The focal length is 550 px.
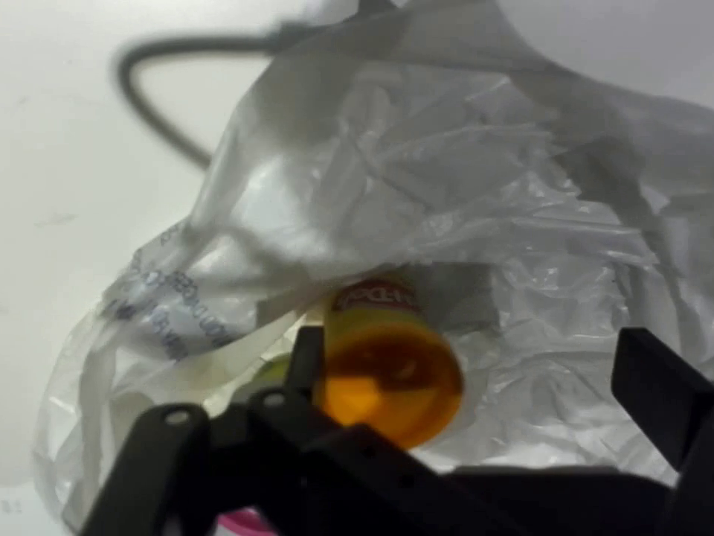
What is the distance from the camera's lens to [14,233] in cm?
20.3

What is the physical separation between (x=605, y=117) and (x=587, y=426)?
13.6cm

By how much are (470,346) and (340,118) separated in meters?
0.11

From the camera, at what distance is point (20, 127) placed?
18.4 cm

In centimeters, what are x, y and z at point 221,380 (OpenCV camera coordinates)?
(-4.7, 3.9, 19.2)

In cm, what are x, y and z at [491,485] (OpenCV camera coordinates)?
(2.3, 3.7, 9.1)

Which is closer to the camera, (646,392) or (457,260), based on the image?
(646,392)

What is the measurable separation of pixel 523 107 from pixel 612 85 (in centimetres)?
3.7

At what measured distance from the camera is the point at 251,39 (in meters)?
0.17

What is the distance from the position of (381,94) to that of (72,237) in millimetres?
127

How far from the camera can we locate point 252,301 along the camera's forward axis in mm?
167

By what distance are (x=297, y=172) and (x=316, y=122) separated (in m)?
0.01

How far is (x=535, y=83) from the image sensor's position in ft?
0.58

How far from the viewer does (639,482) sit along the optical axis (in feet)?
0.30

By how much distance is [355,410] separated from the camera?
177 millimetres

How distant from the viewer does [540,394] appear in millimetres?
234

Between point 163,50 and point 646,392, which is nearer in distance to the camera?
point 646,392

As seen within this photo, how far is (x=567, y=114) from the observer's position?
180mm

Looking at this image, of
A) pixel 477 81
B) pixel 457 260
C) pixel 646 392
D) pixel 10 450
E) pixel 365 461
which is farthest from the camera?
pixel 10 450

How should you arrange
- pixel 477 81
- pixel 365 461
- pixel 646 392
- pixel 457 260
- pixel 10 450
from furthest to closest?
pixel 10 450
pixel 457 260
pixel 477 81
pixel 646 392
pixel 365 461

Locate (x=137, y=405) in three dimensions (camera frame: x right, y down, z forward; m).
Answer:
(-0.070, 0.044, 0.176)

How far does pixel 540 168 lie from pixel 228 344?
117 millimetres

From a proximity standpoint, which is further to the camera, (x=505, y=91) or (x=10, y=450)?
(x=10, y=450)
